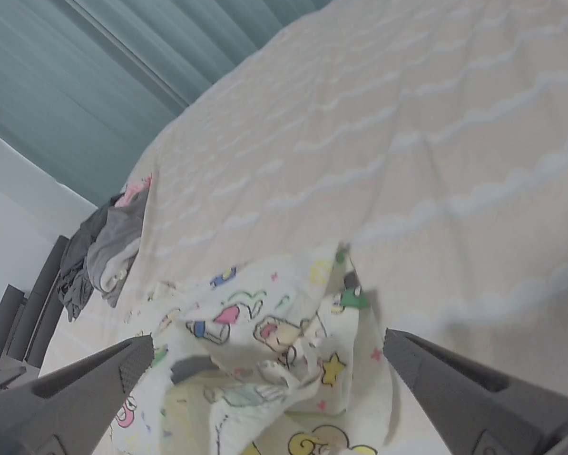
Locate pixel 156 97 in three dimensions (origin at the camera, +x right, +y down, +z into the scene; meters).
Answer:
(-0.814, -0.832, 1.337)

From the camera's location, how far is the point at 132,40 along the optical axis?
1031mm

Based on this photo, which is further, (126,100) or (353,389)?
(126,100)

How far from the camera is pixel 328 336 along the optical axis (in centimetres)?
15.5

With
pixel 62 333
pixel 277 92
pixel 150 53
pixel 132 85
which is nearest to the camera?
pixel 277 92

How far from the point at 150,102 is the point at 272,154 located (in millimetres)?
1490

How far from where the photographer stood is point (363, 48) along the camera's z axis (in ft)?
1.212

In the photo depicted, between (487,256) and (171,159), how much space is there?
0.843 meters

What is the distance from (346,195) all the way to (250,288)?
0.406 feet

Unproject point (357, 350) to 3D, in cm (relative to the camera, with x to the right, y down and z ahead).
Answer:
(5.1, 8.2, 15.5)

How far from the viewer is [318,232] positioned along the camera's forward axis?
233 mm

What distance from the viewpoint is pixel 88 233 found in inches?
26.37

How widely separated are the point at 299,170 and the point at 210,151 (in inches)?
13.10

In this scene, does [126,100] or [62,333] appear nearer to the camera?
[62,333]

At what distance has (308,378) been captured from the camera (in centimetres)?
13.2

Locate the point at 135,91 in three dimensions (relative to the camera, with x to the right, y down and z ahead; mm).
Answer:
(-946, -875, 1283)

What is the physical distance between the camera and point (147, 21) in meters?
0.965

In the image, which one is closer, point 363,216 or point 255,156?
point 363,216

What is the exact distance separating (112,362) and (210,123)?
757 mm

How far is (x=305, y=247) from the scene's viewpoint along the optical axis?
233 millimetres

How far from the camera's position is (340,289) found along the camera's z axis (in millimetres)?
183

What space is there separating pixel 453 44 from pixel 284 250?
344 mm

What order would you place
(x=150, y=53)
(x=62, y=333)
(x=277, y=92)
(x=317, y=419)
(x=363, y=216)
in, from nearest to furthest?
(x=317, y=419), (x=363, y=216), (x=277, y=92), (x=62, y=333), (x=150, y=53)
